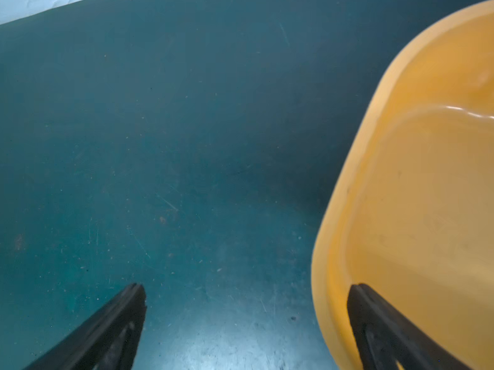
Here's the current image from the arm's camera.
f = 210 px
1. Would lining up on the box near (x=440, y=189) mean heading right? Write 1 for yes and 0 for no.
1
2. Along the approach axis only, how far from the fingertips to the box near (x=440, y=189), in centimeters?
Close to 5.6 centimeters.
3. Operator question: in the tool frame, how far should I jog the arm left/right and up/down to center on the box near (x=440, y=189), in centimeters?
Move the gripper 12.6 centimeters right and 2.1 centimeters up.
